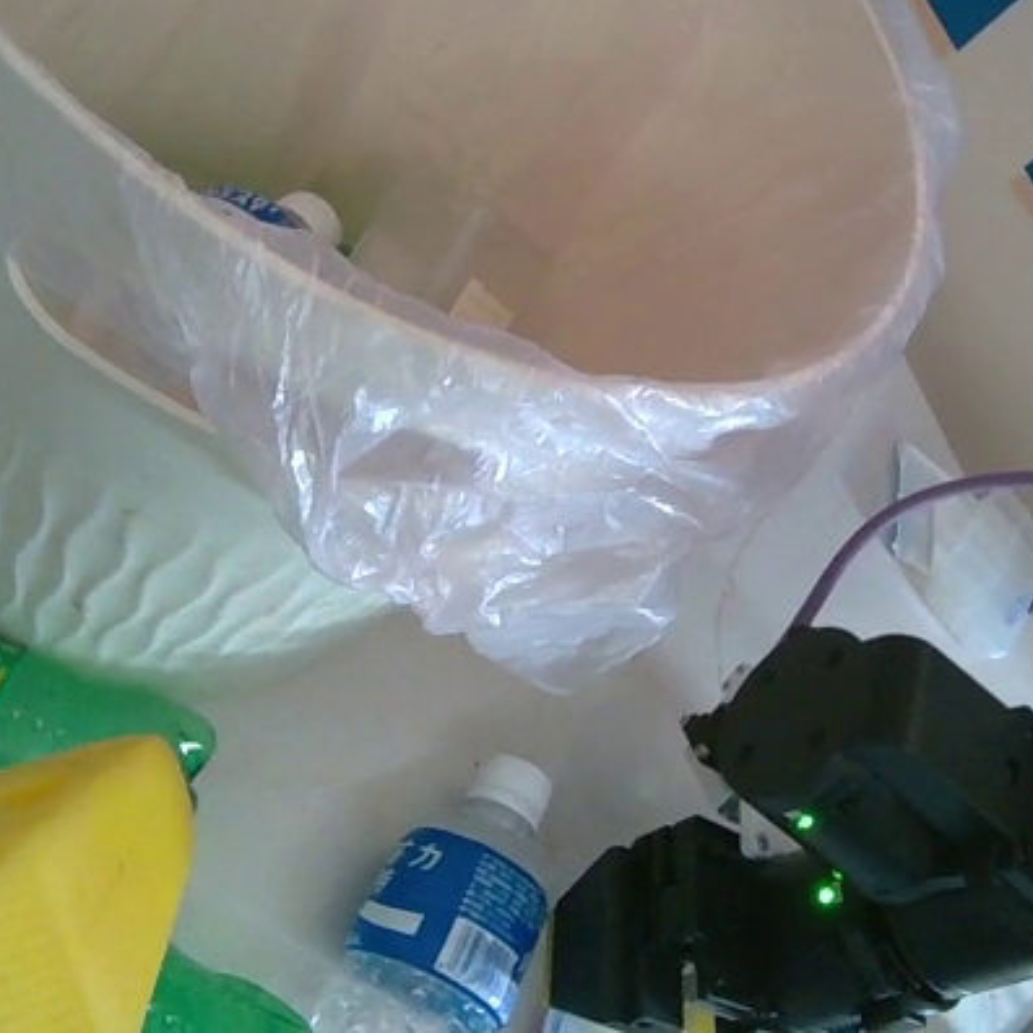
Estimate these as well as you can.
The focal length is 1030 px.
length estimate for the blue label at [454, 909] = 0.06 meters
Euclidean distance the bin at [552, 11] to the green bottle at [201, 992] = 0.34 meters
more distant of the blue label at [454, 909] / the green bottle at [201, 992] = the blue label
